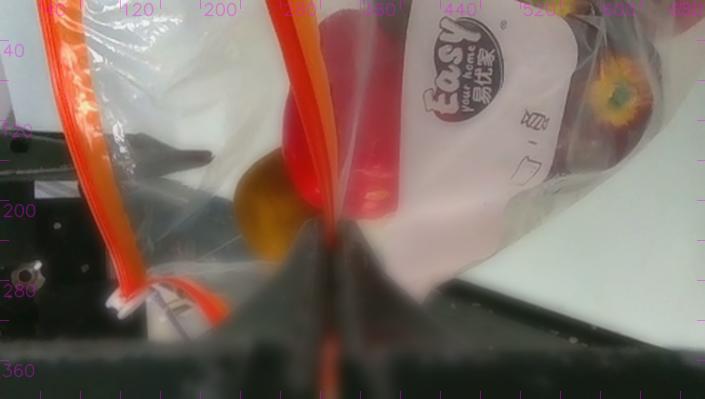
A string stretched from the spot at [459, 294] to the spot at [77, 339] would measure 26 centimetres.
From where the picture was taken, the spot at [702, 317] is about 35 centimetres away.
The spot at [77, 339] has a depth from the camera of 29 centimetres.
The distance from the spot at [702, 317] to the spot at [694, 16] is 16 centimetres.
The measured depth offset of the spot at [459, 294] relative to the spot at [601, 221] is 8 centimetres.
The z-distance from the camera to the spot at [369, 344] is 8 centimetres.
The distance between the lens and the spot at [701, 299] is 35 centimetres.
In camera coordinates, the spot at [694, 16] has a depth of 30 centimetres.
